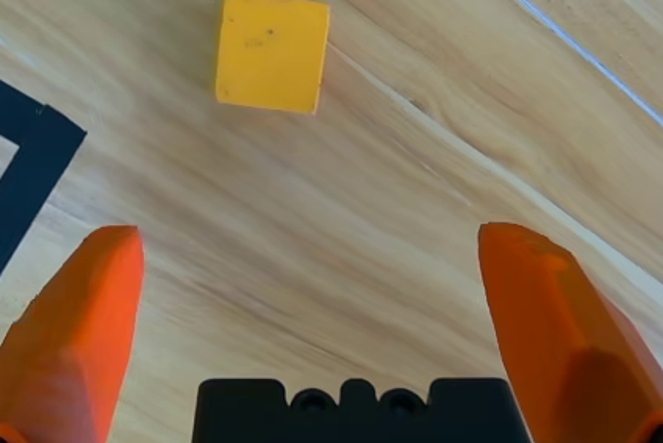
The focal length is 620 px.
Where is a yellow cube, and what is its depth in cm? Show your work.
Pixel: (272, 50)
Edges: (216, 44), (324, 59)
Apparent span = √((324 - 216)² + (59 - 44)²) = 109 px
Real span ≈ 4.0 cm
Distance from the camera = focal length · real span / apparent span = 620 · 4.0 / 109 = 22.8 cm
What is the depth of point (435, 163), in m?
0.289
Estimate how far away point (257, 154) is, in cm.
27.0
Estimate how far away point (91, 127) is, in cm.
25.3
